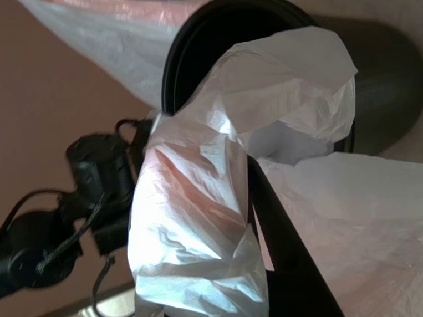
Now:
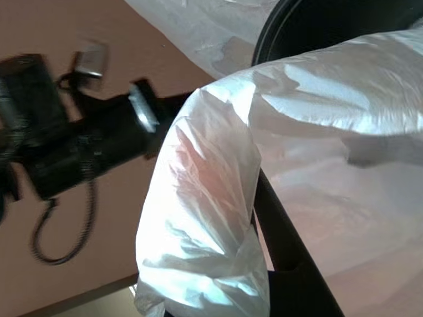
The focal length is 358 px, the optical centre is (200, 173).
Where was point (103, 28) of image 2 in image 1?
[45, 59]
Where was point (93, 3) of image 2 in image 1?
[35, 36]
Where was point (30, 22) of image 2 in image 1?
out of view
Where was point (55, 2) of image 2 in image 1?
out of view
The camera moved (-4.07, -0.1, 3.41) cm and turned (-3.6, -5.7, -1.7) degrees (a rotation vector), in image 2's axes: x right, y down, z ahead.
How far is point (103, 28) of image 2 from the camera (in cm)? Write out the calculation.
In image 1: (45, 59)
Lens distortion: small
Corrected for the turn = (45, 59) rotated by (3.6, 5.7, 1.7) degrees = (86, 34)
Disparity in x = 86 − 103 = -17 px
Pixels from centre = 86 − 200 = -114 px
Depth = (focal length × move right − pixels from centre × move ahead) ÷ disparity = (358 × (-4.07) − (-114) × 3.41) ÷ (-17) = (-1457.06 − (-388.74)) ÷ (-17) = -1068.32 ÷ (-17) = 62.8 cm
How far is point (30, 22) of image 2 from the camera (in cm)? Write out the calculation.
In image 1: out of view, so can't triangulate
Depth by eye ≈ 55.8 cm
